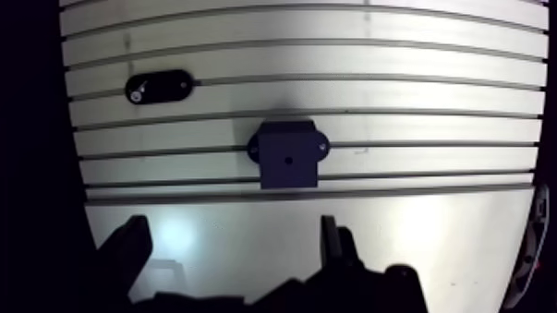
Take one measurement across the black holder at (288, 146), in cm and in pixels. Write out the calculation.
True size ≈ 11.2 cm
Opposite edges: (250, 156), (328, 153)
Size in pixels = √((328 - 250)² + (156 - 153)²) = 78 px
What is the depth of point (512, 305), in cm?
63.2
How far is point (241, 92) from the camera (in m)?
0.482
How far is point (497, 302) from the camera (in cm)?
63.0
